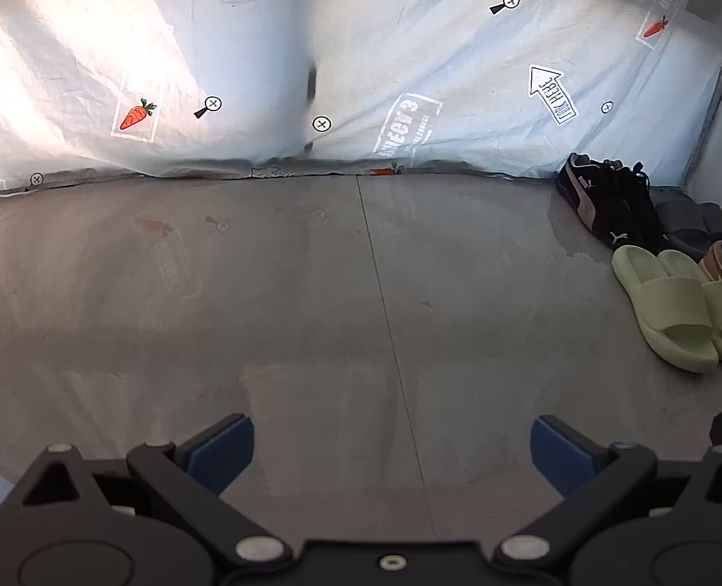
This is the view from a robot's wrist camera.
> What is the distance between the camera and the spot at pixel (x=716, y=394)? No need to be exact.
Around 0.45 m.
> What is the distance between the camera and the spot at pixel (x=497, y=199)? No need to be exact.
Around 0.75 m.
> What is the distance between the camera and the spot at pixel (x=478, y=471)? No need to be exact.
Around 0.38 m.
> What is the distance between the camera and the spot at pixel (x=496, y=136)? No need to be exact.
Around 0.75 m.
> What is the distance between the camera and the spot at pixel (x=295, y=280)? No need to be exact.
Around 0.55 m.
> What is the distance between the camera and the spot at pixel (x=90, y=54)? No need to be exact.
Around 0.56 m.
